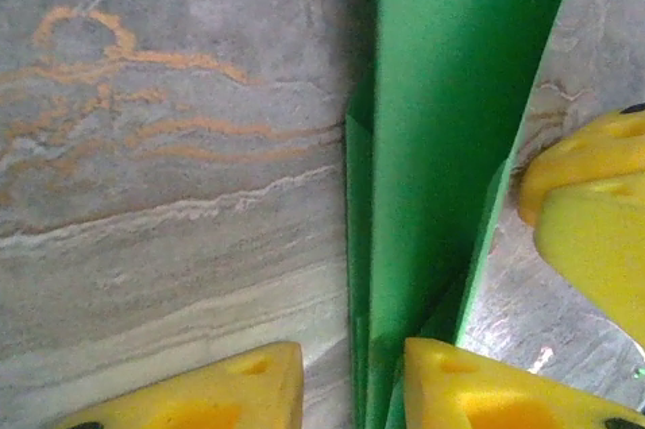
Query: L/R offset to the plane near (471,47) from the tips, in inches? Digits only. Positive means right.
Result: +0.9
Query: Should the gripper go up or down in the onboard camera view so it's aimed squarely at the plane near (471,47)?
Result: up
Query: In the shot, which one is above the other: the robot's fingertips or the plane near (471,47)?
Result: the plane near (471,47)
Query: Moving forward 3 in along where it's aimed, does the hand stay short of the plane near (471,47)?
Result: no
